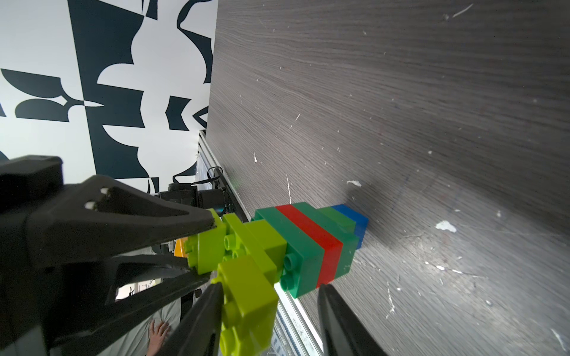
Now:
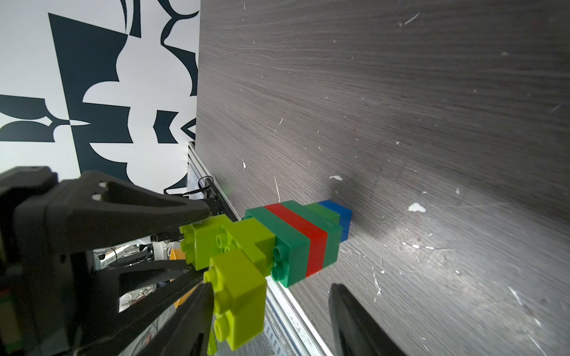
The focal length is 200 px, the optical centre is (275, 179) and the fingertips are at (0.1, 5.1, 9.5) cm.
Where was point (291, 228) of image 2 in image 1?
[304, 235]
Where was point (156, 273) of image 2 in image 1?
[157, 267]
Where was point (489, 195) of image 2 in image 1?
[538, 223]
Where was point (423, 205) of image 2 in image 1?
[454, 224]
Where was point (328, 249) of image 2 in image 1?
[342, 260]
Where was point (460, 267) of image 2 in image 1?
[492, 297]
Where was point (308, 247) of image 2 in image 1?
[322, 257]
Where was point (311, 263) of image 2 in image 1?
[323, 274]
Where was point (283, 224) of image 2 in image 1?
[296, 229]
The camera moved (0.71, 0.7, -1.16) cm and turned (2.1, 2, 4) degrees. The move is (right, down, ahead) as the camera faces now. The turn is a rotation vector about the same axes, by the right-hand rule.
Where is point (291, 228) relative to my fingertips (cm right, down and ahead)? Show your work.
Match in image 1: (304, 235)
Lens distortion: small
With the camera's turn undone = (304, 235) rotated by (-2.1, -2, -4) degrees = (301, 241)
Shift in y = 241 − 228 = 13 px
Pixels from centre = 241 − 179 = 62 px
Depth = (focal length × move down − pixels from centre × move ahead) / shift = (200 × 0.7 − 62 × (-1.16)) / 13 = (140 − (-71.92)) / 13 = 211.92 / 13 = 16.3 cm
Right of the camera ≈ 1.3 cm
Down from the camera ≈ 3.7 cm
Offset = (right, down, depth) − fingertips = (1.3, 3.7, 16.3) − (0.1, 5.1, 9.5) = (1.2, -1.4, 6.8) cm
Is that point where the fingertips would close? no
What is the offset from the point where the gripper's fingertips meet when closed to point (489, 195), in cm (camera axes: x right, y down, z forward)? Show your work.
Match in image 1: (538, 223)
Lens distortion: small
With the camera's turn undone = (538, 223) rotated by (-2.1, -2, -4) degrees = (524, 211)
Shift in x = 524 − 489 = 35 px
Pixels from centre = 524 − 275 = 249 px
Depth = (focal length × move right − pixels from centre × move ahead) / shift = (200 × 0.71 − 249 × (-1.16)) / 35 = (142 − (-288.84)) / 35 = 430.84 / 35 = 12.3 cm
Right of the camera = (x − centre x) × depth / focal length = (489 − 275) × 12.3 / 200 = 13.2 cm
Down from the camera = (y − centre y) × depth / focal length = (195 − 179) × 12.3 / 200 = 1.0 cm
Offset = (right, down, depth) − fingertips = (13.2, 1.0, 12.3) − (0.1, 5.1, 9.5) = (13.1, -4.1, 2.8) cm
Is that point where the fingertips would close? no
